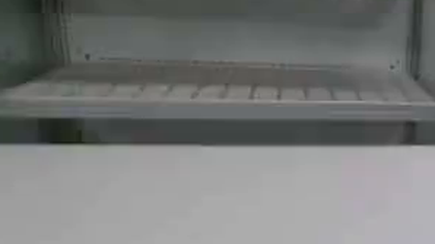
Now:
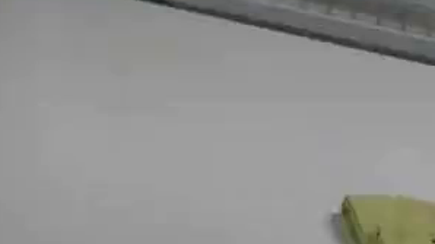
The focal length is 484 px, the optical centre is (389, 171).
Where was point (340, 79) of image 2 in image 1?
[302, 191]
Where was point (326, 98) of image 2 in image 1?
[295, 222]
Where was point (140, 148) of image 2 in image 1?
out of view
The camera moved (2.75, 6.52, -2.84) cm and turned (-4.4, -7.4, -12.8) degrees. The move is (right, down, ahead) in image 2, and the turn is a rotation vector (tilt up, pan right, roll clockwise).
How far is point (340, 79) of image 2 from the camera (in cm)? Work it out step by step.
In image 1: (302, 191)
Lens distortion: small
Without the rotation = (302, 191) rotated by (4.4, 7.4, 12.8) degrees = (367, 141)
Parallax in y = 141 - 79 = 62 px
Pixels from centre = 141 - 171 = -30 px
Depth = (focal length * move down - pixels from centre * move ahead) / parallax = (484 * 6.52 - (-30) * (-2.84)) / 62 = (3155.68 - 85.2) / 62 = 3070.48 / 62 = 49.5 cm
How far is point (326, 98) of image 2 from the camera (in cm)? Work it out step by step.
In image 1: (295, 222)
Lens distortion: small
Without the rotation = (295, 222) rotated by (4.4, 7.4, 12.8) degrees = (354, 170)
Parallax in y = 170 - 98 = 72 px
Pixels from centre = 170 - 171 = -1 px
Depth = (focal length * move down - pixels from centre * move ahead) / parallax = (484 * 6.52 - (-1) * (-2.84)) / 72 = (3155.68 - 2.84) / 72 = 3152.84 / 72 = 43.8 cm
